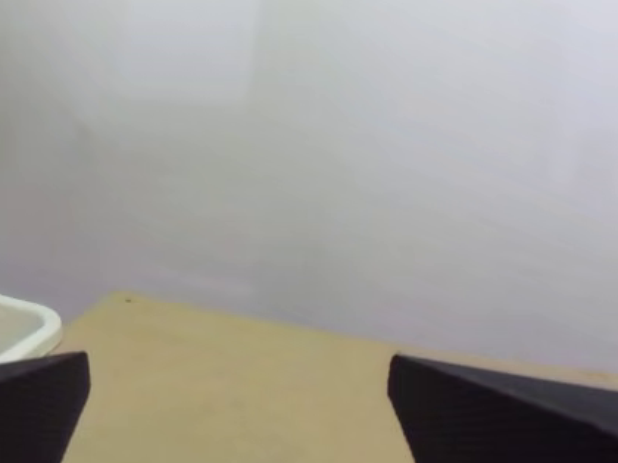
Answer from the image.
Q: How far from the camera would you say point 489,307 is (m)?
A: Point 489,307 sits about 0.679 m away.
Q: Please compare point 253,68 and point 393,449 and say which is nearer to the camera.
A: point 393,449
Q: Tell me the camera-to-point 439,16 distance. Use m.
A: Somewhere near 0.616 m.
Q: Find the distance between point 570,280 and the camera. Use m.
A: Looks like 0.663 m.
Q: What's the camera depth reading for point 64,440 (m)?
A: I'd say 0.085 m.
